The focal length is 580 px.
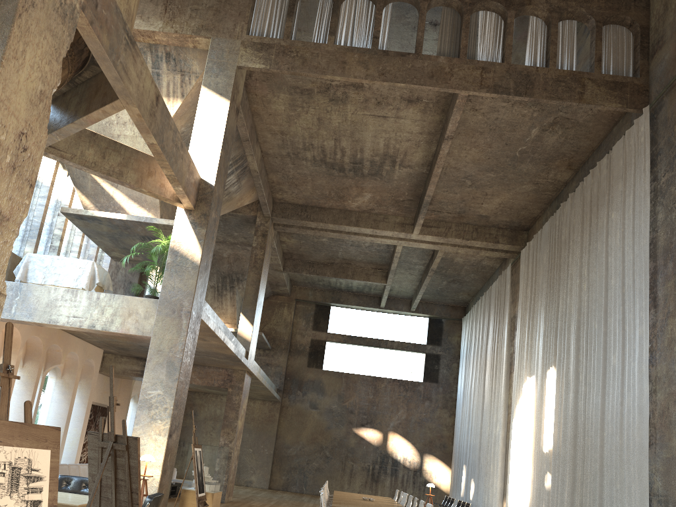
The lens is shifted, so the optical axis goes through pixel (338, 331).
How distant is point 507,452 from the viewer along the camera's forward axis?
1768 cm

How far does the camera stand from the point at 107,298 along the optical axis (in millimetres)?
10689

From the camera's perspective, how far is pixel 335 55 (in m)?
11.4

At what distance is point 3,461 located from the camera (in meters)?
3.22

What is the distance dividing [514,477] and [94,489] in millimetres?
13473

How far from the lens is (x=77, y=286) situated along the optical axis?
11.4 metres

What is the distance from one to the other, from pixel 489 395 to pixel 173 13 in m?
14.8

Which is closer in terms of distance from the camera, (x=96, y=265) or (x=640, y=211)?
(x=640, y=211)

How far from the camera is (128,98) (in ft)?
24.2

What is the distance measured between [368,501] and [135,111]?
9.42m

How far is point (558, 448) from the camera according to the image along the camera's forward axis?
13.1 meters

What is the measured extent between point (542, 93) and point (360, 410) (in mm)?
17639

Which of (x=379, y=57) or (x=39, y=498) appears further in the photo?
(x=379, y=57)

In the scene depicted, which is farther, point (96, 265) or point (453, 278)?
point (453, 278)

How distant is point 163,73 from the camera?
12077 millimetres

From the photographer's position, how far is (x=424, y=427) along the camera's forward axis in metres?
26.4

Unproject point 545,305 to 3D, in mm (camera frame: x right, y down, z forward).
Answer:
(5418, -695, 15139)

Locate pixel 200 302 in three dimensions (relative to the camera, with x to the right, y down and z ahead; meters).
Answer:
(-2.55, -0.55, 10.73)

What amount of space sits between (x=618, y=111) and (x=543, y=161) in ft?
7.79

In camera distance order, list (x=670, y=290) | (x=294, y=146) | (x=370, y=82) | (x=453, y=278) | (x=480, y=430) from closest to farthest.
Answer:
(x=670, y=290), (x=370, y=82), (x=294, y=146), (x=480, y=430), (x=453, y=278)

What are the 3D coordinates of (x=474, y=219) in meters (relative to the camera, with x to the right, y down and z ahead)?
(4.25, -3.49, 17.99)

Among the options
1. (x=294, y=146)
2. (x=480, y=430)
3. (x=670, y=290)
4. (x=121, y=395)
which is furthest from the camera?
(x=480, y=430)

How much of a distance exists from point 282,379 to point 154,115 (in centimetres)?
1905
